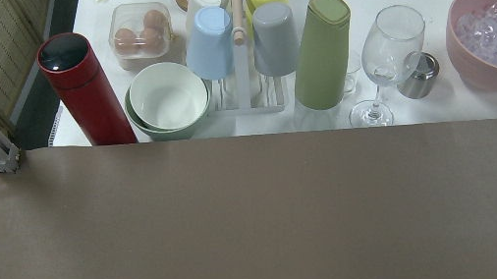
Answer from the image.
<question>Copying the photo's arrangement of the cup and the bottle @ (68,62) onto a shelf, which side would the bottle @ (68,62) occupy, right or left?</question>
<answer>left</answer>
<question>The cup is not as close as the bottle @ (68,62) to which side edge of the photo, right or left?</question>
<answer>left</answer>
